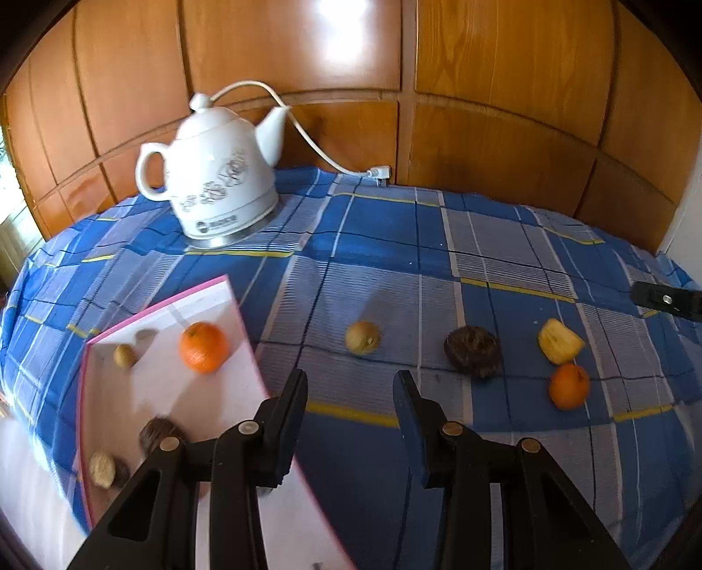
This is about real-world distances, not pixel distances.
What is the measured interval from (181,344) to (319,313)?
12.1cm

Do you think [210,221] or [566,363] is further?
[210,221]

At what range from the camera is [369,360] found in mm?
208

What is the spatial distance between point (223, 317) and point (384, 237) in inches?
7.84

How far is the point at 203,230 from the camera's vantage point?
0.982ft

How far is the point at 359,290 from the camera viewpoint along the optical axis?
256mm

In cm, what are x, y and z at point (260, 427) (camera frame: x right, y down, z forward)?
(-2.7, 3.7, 7.3)

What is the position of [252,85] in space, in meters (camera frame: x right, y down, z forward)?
(-0.160, -0.368, 0.317)

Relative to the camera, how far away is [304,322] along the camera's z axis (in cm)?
23.0

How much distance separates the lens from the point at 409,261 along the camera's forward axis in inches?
11.21

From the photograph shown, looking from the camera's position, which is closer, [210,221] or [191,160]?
[191,160]

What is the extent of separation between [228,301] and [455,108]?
1.387 feet

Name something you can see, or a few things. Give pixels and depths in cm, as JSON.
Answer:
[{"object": "dark brown fruit", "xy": [473, 358], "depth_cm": 18.4}, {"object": "pink-rimmed white tray", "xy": [238, 367], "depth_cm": 20.1}, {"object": "small tan fruit", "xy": [124, 355], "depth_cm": 18.7}, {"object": "tan round fruit", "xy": [362, 336], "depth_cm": 19.6}, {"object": "yellow wedge", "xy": [560, 347], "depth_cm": 18.7}, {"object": "white electric kettle", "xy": [215, 176], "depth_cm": 25.4}]

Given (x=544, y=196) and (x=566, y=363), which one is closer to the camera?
(x=566, y=363)

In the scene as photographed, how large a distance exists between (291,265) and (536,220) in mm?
392

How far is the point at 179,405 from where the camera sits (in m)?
0.177

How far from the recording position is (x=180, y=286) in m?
0.270

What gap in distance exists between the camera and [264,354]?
211 millimetres
